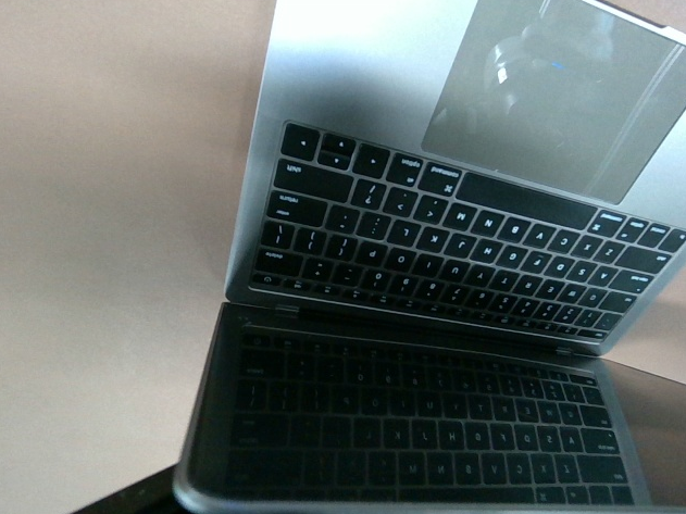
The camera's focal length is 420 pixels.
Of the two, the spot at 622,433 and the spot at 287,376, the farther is the spot at 622,433.
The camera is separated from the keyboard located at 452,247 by 10.1 inches.
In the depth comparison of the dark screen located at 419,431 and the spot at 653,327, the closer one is the dark screen located at 419,431.
